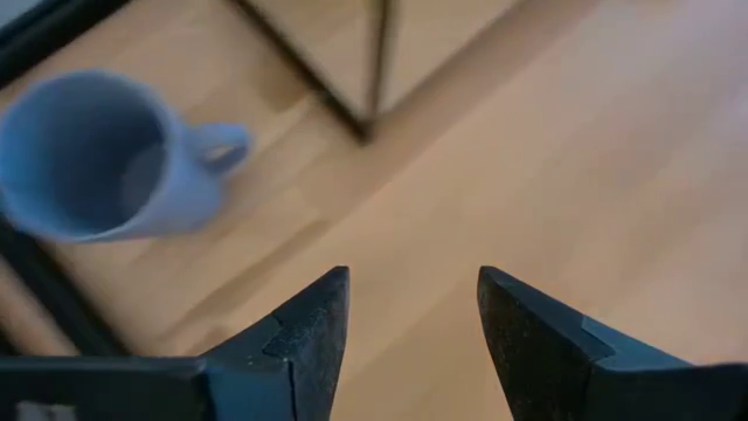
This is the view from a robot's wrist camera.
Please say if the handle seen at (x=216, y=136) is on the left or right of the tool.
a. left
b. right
a.
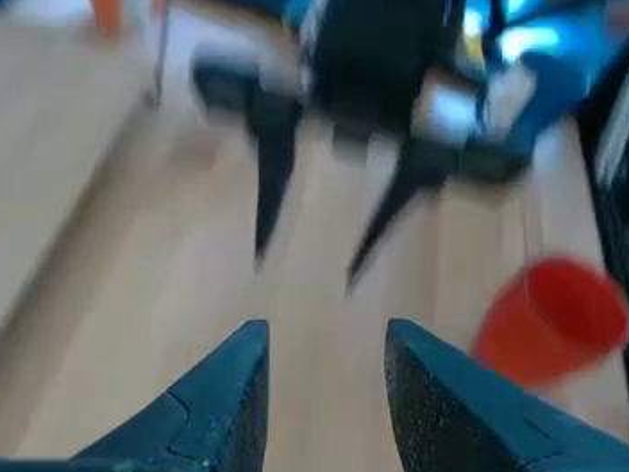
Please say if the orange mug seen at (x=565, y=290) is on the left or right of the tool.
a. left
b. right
b.
